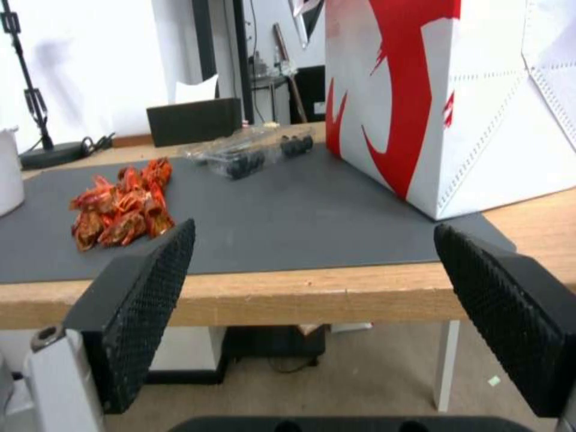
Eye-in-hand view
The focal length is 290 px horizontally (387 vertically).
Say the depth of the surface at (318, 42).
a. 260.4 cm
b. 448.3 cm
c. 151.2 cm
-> a
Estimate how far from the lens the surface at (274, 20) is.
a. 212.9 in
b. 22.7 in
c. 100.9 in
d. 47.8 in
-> c
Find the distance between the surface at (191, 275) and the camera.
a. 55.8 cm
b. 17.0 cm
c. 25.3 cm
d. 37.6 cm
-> c
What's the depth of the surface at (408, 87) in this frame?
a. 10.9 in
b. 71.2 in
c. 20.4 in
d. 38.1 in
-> a
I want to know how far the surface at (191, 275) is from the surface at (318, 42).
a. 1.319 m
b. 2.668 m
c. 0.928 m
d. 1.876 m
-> b
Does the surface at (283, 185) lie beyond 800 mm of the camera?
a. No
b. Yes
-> a
